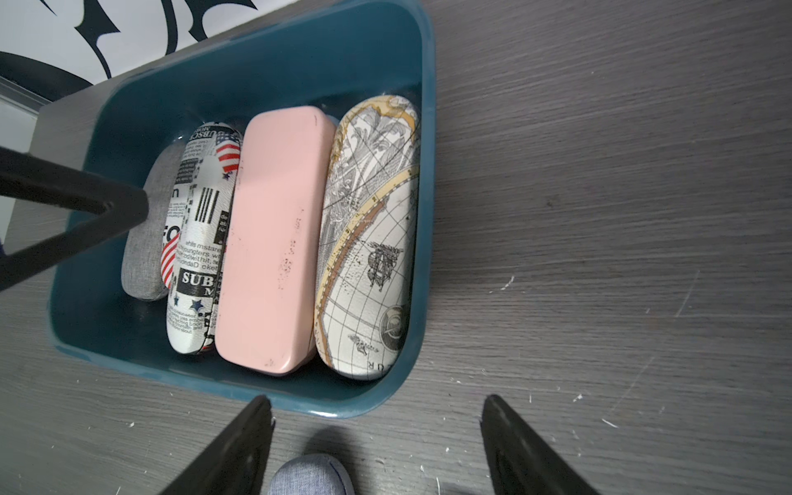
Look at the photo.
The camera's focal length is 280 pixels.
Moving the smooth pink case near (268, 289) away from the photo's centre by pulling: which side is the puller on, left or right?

Left.

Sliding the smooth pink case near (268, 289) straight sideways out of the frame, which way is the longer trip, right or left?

Right.

